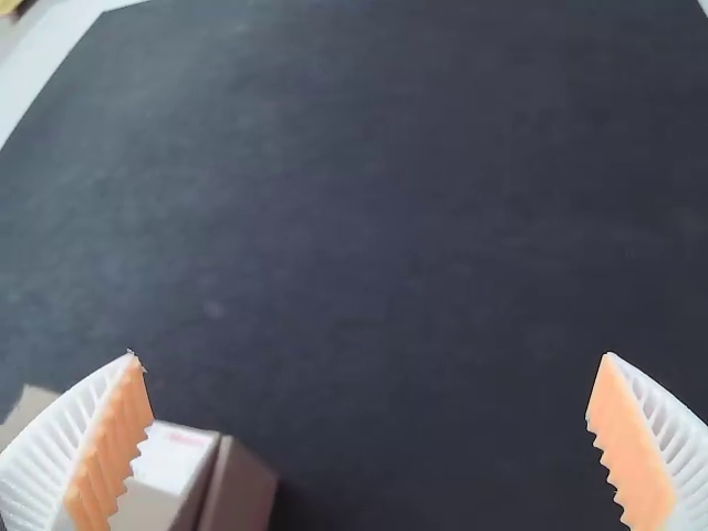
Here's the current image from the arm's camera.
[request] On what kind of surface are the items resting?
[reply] A plain, dark, flat surface.
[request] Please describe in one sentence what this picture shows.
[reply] The picture shows two white gripper fingers with orange ridged pads above a largely empty dark surface, with a box-like object having a white top and brownish sides near the lower left.
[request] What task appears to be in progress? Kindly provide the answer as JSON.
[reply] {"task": "unclear", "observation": "an open gripper is held over a mostly empty dark surface, and nothing is clearly grasped"}
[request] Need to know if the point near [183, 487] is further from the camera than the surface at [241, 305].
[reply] no
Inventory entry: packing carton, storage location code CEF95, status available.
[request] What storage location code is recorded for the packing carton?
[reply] The recorded storage location code is CEF95.
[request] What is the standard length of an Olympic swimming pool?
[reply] 50 metres.
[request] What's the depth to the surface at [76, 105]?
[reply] Somewhere near 74.3 cm.
